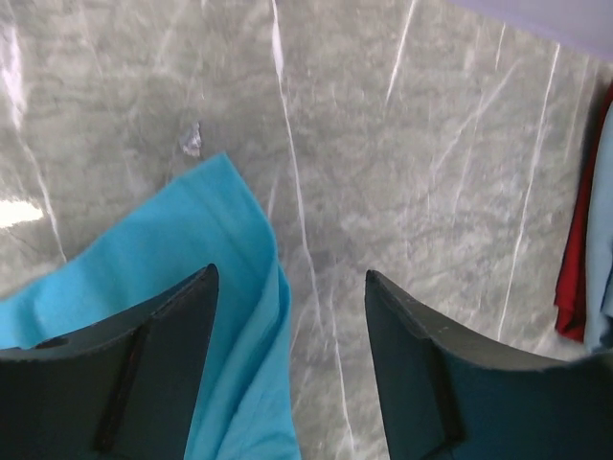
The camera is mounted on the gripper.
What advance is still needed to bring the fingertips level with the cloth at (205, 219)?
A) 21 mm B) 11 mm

A) 21 mm

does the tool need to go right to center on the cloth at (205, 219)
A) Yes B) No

B) No

